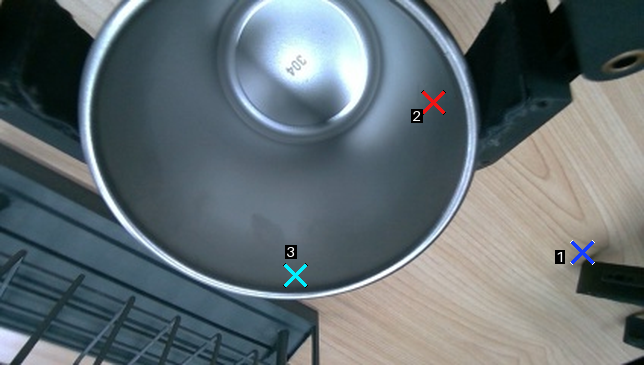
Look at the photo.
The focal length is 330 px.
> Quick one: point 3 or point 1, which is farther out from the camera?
Point 1
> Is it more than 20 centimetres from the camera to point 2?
No
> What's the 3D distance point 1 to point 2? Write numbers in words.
Twenty-four centimetres
